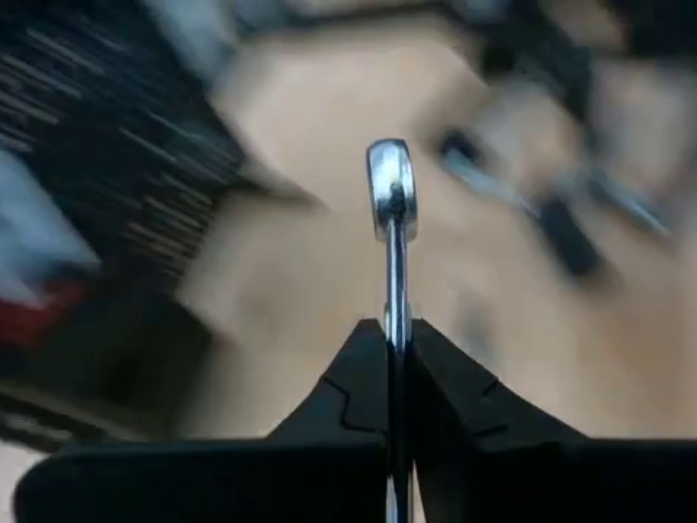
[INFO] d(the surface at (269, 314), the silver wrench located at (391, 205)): 315 mm.
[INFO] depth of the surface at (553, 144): 408 mm.
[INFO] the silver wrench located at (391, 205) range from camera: 91 mm.
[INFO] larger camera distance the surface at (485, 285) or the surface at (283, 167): The surface at (283, 167).
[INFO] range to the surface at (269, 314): 393 mm.
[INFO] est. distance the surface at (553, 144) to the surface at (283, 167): 268 mm.
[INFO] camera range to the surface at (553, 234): 334 mm.
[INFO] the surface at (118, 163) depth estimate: 338 mm.
